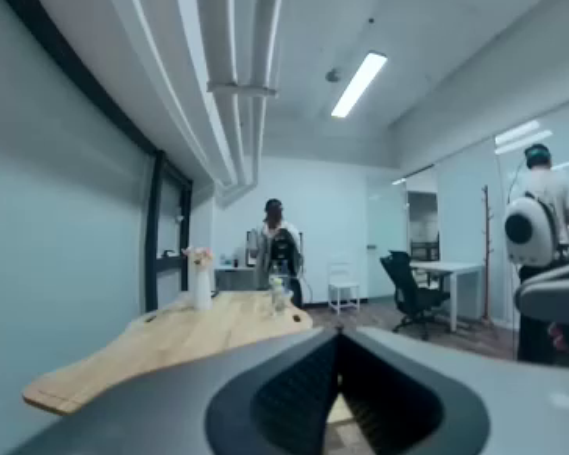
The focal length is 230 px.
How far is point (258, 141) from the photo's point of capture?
2.254m

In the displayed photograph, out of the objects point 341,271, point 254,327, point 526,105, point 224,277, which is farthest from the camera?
point 341,271

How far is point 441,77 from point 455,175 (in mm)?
1632

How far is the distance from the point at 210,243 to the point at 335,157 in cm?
281.3

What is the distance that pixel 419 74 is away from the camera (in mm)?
2798

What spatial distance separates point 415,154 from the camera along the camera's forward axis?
3.854 metres

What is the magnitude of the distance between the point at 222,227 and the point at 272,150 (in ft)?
5.292

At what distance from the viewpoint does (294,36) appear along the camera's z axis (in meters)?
2.388

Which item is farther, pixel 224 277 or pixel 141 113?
pixel 224 277

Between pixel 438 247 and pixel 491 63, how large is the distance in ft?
10.024

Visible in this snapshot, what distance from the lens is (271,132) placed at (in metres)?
4.231

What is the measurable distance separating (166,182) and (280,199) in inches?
84.01

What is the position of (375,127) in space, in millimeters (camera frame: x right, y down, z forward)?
(1894, -2153, 4507)

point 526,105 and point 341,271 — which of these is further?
point 341,271

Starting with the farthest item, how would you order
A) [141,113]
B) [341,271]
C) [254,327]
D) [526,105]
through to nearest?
[341,271] > [526,105] > [141,113] > [254,327]

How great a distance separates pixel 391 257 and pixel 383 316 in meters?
1.268

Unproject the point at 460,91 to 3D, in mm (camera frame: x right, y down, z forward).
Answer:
(2596, -2099, 2624)

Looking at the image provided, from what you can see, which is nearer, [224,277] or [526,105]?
[526,105]

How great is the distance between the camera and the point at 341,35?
7.560 feet

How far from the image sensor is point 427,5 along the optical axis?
164.2 cm

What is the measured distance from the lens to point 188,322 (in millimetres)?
1041

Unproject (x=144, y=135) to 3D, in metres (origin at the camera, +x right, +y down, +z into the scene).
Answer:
(-1.030, -0.641, 1.581)

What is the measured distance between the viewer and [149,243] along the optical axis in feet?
5.964
